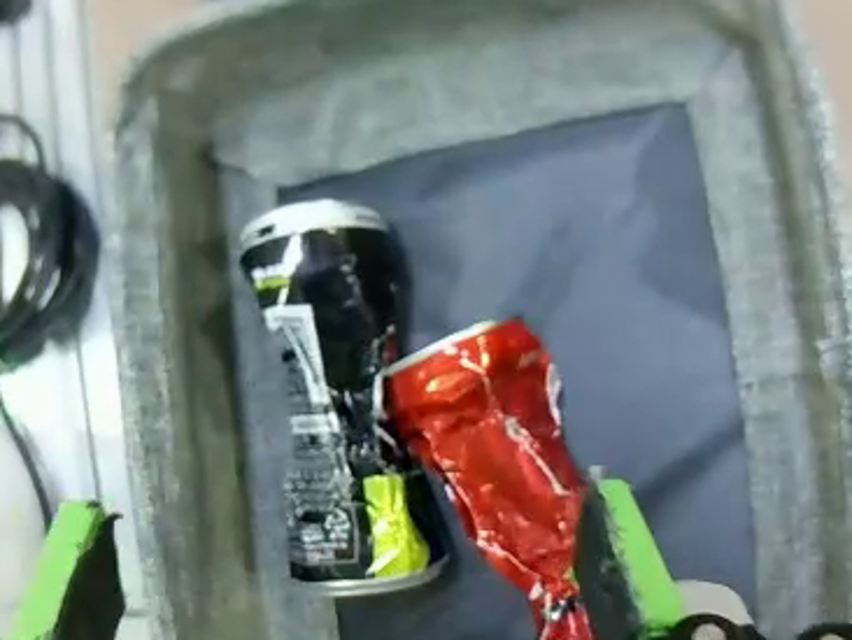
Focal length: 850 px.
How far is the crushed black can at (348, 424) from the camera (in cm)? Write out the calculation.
Physical size ≈ 12.9 cm
Edge pixels: (312, 201), (375, 591)
Apparent size = √((375 − 312)² + (591 − 201)²) = 395 px
Depth = focal length × physical size / apparent size = 850 × 12.9 / 395 = 27.8 cm
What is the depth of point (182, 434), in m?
0.29
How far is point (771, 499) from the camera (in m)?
0.26
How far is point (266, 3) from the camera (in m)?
0.25
